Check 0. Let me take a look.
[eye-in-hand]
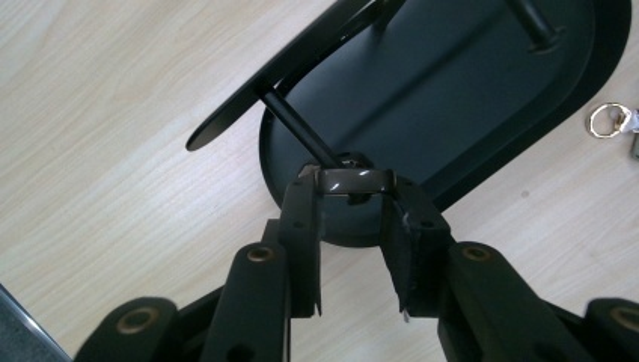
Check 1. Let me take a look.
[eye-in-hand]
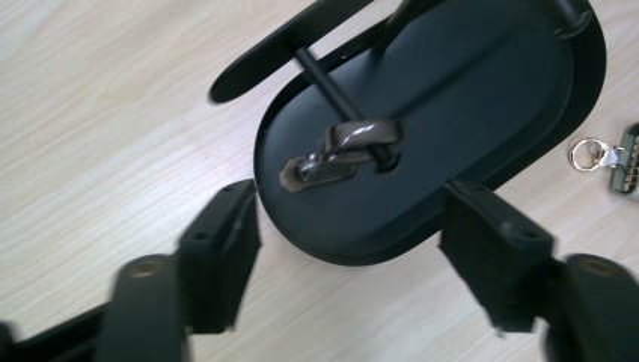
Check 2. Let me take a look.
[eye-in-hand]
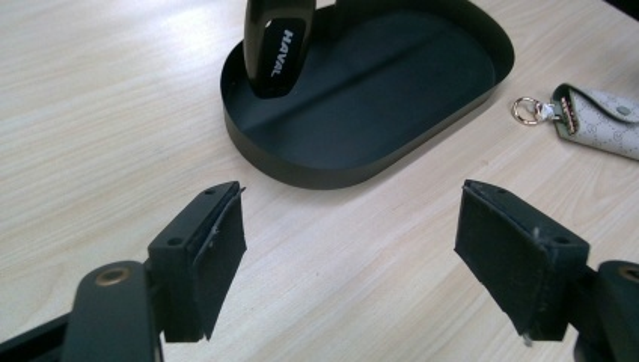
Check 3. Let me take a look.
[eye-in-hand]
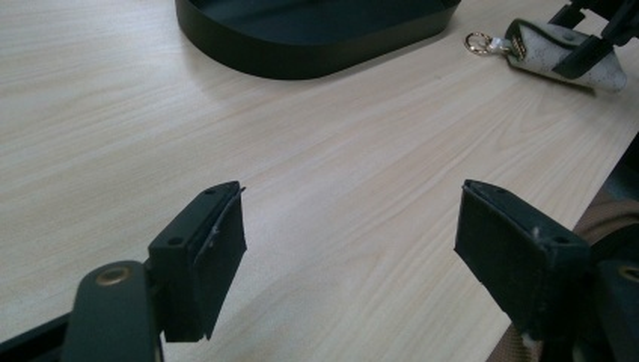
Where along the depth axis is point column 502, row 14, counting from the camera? 15.5 in
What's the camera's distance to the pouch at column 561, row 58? 12.1 in
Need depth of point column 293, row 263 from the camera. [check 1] 10.3 in
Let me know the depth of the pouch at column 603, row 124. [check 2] 11.4 in
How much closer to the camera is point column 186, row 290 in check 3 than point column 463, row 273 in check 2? 6.2 in
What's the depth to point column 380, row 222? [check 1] 10.6 in
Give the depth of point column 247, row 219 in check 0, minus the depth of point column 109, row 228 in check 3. 4.9 in
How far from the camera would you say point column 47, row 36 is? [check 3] 8.1 in
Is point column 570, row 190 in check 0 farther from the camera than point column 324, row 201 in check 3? yes
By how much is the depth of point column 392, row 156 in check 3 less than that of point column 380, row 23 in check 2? 5.1 in
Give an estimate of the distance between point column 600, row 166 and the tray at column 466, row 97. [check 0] 5.2 in
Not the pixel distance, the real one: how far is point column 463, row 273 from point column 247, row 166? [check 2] 6.7 in
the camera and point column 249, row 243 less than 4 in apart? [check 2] no
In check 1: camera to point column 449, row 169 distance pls 10.7 in
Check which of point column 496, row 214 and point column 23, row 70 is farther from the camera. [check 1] point column 23, row 70
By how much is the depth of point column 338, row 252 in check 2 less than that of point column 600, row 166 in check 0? 2.1 in
